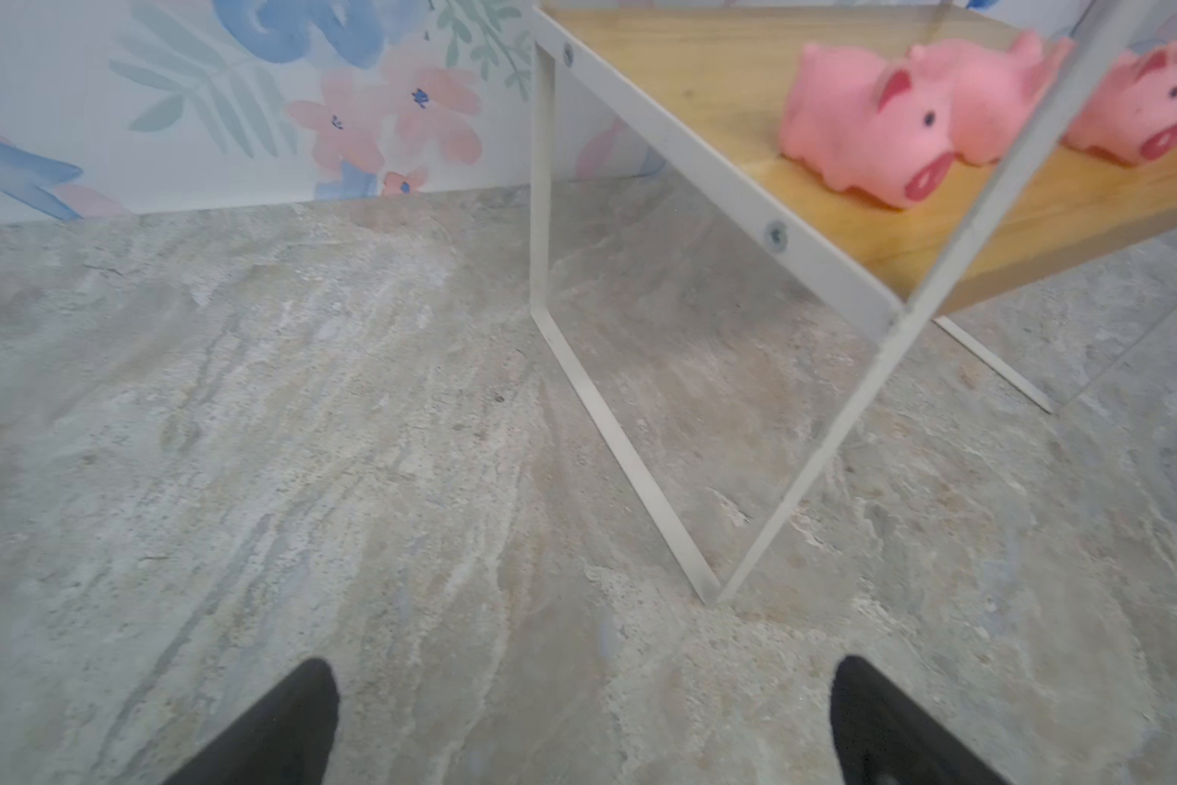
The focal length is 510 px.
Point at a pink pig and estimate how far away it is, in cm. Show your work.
Location: (866, 115)
Edge pixels: (786, 102), (952, 147)
Apparent span = √((952 − 786)² + (147 − 102)²) = 172 px
Actual span ≈ 4.3 cm
Depth = focal length × actual span ÷ apparent span = 510 × 4.3 ÷ 172 = 12.8 cm
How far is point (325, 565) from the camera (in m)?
0.228
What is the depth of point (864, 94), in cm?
12.8
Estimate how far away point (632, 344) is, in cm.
34.1
